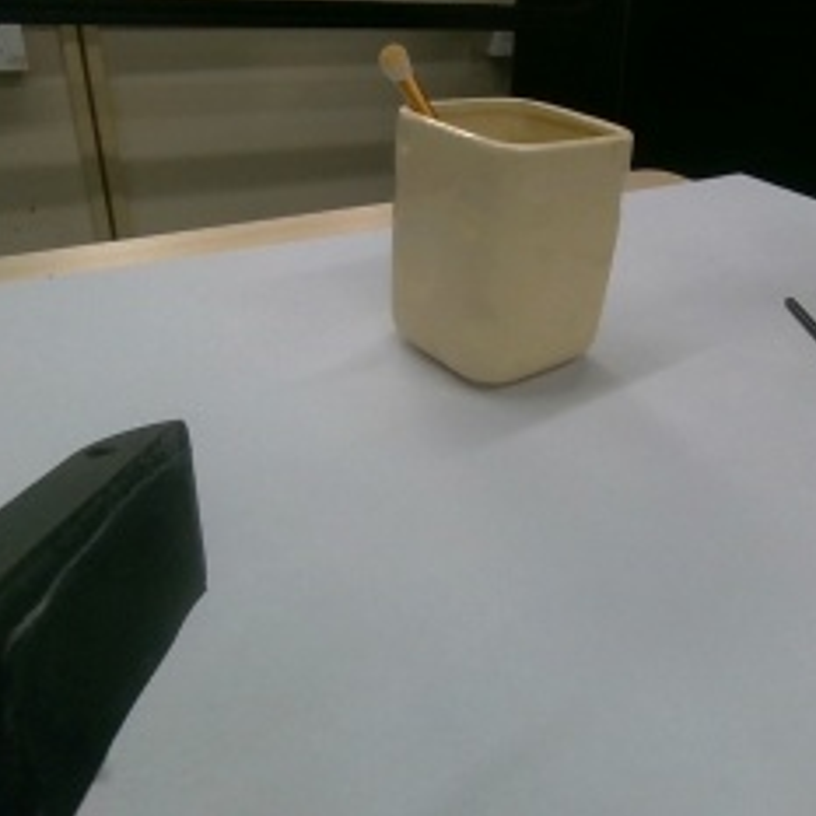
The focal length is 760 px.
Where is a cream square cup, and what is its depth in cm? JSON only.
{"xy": [509, 166], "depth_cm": 28.8}
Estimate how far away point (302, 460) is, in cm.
29.1
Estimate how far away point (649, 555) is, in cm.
26.4
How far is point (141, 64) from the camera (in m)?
1.35
